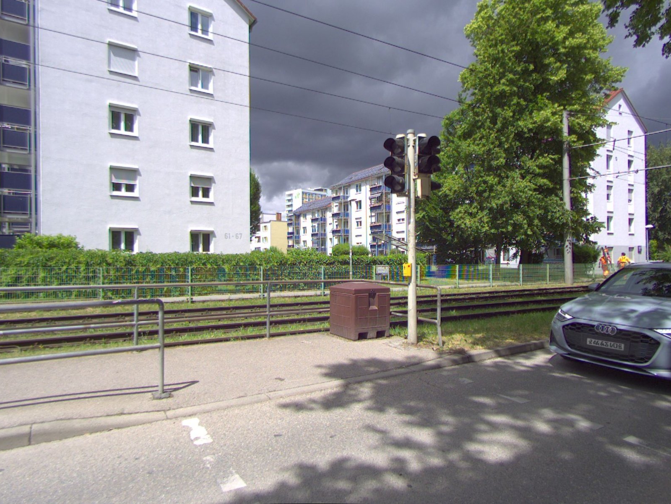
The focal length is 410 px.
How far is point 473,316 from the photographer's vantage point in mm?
10430

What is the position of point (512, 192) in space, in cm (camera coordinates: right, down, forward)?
(986, -316, 2362)

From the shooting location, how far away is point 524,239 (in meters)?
25.7

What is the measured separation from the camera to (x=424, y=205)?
25.9 meters

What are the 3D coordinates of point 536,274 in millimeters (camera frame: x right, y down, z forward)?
(13178, 1395, 27878)

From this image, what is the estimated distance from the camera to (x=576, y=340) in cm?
599

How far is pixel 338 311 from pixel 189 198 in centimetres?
1641

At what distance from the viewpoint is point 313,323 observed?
30.4 ft

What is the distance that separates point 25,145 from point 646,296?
22058 mm

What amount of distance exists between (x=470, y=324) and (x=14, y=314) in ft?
35.0

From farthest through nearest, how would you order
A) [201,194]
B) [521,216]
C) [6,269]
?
[521,216]
[201,194]
[6,269]

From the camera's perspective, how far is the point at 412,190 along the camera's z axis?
646cm

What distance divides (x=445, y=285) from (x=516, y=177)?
10.1m

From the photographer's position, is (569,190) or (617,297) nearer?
(617,297)

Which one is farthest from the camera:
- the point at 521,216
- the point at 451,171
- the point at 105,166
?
the point at 451,171

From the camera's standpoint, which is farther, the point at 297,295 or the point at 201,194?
the point at 201,194

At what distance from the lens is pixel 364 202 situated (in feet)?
220

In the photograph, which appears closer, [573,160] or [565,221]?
[565,221]

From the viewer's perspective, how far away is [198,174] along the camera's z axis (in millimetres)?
21251

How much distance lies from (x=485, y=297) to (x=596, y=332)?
1025 cm

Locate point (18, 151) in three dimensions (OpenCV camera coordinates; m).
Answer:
(-14.45, -4.38, 18.14)

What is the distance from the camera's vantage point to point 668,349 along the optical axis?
503 centimetres

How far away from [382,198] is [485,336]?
182 ft
